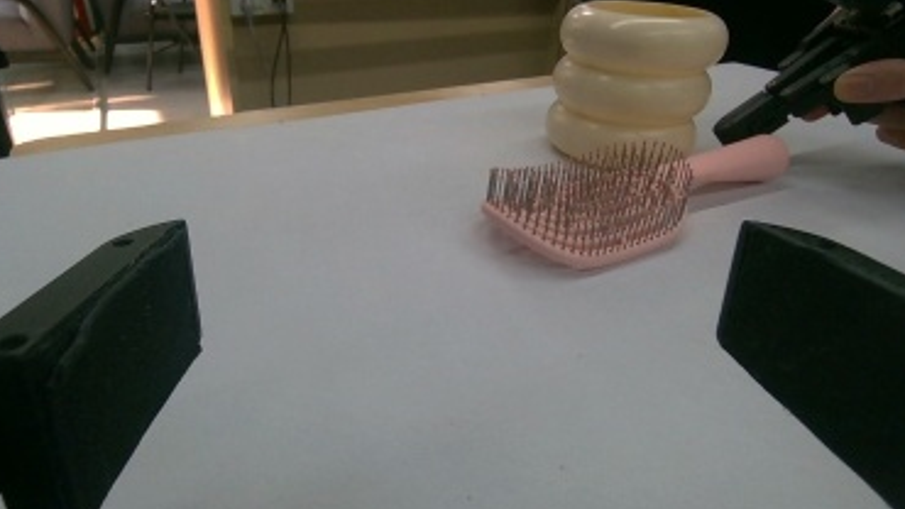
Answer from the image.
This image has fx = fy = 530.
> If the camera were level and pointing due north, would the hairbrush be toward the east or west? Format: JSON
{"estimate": "east"}
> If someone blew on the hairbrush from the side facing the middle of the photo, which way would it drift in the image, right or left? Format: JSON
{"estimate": "right"}
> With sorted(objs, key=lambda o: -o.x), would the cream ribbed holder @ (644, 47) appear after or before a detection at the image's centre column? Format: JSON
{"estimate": "before"}
